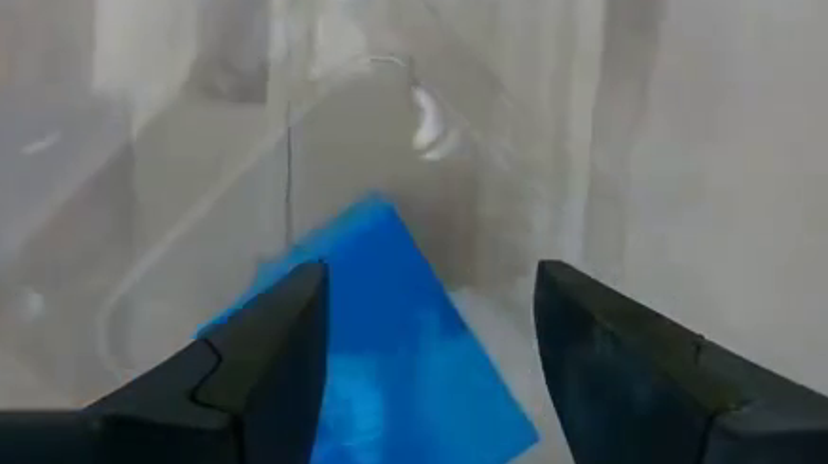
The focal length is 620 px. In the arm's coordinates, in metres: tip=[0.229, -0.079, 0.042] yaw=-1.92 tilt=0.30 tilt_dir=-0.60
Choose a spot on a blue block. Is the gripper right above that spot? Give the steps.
Blue block: pixel (379, 341)
Going straight down, the gripper lands at: (415, 257)
Error right in the picture ~ -0.009 m
Error up in the picture ~ -0.019 m
Picture right, in the arm's axes = (cos(yaw), sin(yaw)) = (cos(-1.92), sin(-1.92)) = (-0.342, -0.940)
Picture up, in the arm's axes = (-sin(yaw), cos(yaw)) = (0.940, -0.342)
Move = error right * picture right + error up * picture up = -0.009 * (-0.342, -0.940) + (-0.019) * (0.940, -0.342) = (-0.015, 0.015) m
Goal = tip + move = (0.229, -0.079) + (-0.015, 0.015) = (0.214, -0.064) m
Length of the move = sqrt((-0.015)**2 + 0.015**2) = 0.021 m
Lined up (within 0.02 m)? 0.021 >= 0.02, so no
